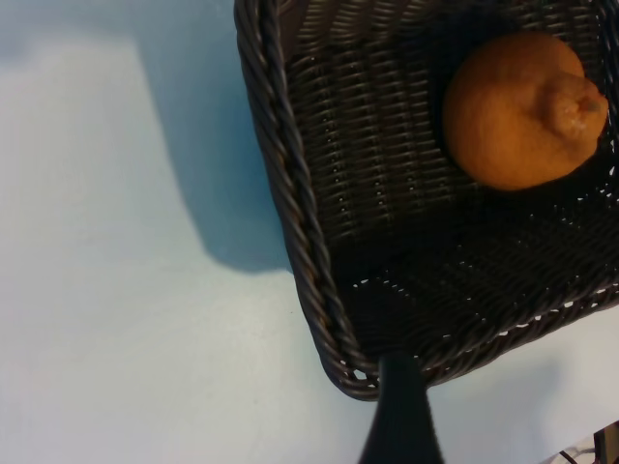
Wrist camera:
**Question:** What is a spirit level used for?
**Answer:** It is used to check whether a surface is perfectly horizontal or vertical.

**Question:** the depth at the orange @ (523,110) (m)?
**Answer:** around 0.274 meters

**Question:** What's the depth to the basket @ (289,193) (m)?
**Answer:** around 0.210 meters

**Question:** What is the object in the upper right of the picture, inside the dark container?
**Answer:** It is a rounded orange object with a knob-like bump on one side, possibly a fruit.

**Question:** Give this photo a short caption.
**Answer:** Orange item in a dark woven basket

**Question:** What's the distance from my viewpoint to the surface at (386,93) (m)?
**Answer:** around 0.304 meters

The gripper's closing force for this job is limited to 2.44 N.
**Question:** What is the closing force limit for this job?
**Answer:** 2.44 N

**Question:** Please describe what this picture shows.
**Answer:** A dark brown woven basket sits on a pale surface with a rounded, bumpy orange object inside it, and a blurry dark gripper finger shows at the bottom edge.

